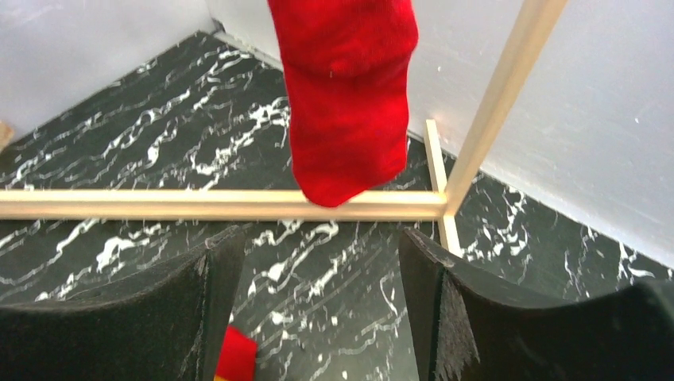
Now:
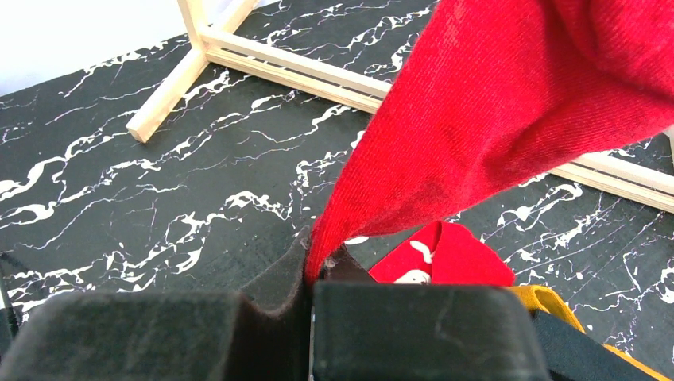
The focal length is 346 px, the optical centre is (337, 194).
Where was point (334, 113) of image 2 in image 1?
[81, 230]
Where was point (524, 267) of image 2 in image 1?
[275, 332]
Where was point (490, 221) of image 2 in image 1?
[240, 293]
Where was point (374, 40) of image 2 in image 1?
[131, 140]
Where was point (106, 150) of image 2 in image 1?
out of view
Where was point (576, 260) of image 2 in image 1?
[331, 305]
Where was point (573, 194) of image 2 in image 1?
[329, 234]
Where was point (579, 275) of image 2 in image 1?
[334, 320]
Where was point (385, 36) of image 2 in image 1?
[143, 133]
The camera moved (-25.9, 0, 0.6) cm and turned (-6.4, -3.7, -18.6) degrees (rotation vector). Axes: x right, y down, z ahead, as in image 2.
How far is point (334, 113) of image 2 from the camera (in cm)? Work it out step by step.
Match in image 1: (81, 230)
Lens distortion: small
With the camera's turn undone = (81, 230) rotated by (6.4, 3.7, 18.6) degrees = (120, 114)
Parallax in x = 120 − 334 = -214 px
Pixels from centre = 120 − 337 = -217 px
Depth = (focal length × move right − pixels from centre × move ahead) ÷ parallax = (346 × (-25.9) − (-217) × 0.6) ÷ (-214) = (-8961.4 − (-130.2)) ÷ (-214) = -8831.2 ÷ (-214) = 41.3 cm
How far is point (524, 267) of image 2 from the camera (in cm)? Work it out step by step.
Match in image 1: (275, 332)
Lens distortion: small
With the camera's turn undone = (275, 332) rotated by (6.4, 3.7, 18.6) degrees = (266, 266)
Parallax in x = 266 − 524 = -258 px
Pixels from centre = 266 − 337 = -71 px
Depth = (focal length × move right − pixels from centre × move ahead) ÷ parallax = (346 × (-25.9) − (-71) × 0.6) ÷ (-258) = (-8961.4 − (-42.6)) ÷ (-258) = -8918.8 ÷ (-258) = 34.6 cm
